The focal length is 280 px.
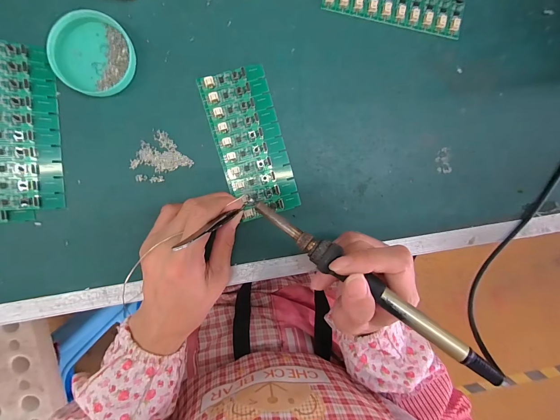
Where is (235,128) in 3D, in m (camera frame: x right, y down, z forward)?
(-0.043, -0.078, 0.270)

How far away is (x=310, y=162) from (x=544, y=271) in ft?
5.659

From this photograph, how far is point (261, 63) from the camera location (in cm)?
26.8

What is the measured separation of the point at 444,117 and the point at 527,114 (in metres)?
0.089

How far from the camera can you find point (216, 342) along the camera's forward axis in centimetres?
38.5

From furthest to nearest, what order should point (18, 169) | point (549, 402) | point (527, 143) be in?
1. point (549, 402)
2. point (527, 143)
3. point (18, 169)

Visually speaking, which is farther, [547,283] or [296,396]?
[547,283]

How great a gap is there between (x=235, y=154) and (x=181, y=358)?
19.4 centimetres

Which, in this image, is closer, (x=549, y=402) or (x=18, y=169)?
(x=18, y=169)

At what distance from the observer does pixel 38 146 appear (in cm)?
24.9

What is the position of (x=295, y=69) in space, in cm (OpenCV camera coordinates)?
(1.5, -13.4, 27.1)

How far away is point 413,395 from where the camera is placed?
295 mm

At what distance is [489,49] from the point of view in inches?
11.18

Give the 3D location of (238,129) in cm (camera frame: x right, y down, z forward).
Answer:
(-4.0, -7.7, 27.0)

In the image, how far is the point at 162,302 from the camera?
21.8 centimetres

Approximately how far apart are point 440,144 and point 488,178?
6.4 centimetres

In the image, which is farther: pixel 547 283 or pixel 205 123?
pixel 547 283

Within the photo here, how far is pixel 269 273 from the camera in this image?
0.925 feet

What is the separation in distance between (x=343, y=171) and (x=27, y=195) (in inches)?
11.39

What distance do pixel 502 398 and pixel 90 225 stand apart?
1811 millimetres

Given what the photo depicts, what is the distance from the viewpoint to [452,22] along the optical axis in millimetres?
276

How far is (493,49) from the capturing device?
284 millimetres

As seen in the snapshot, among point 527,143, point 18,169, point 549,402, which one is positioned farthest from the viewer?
point 549,402
